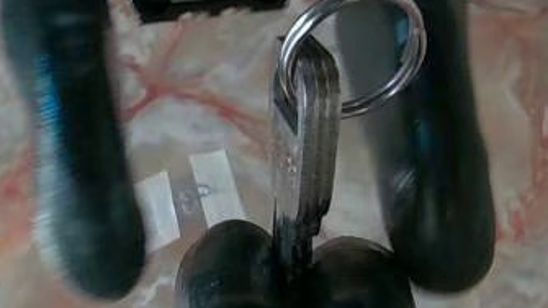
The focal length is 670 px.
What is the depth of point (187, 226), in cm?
60.2
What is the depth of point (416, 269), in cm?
9.9
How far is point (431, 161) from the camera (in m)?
0.098
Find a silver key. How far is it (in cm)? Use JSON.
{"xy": [305, 126], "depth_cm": 8.6}
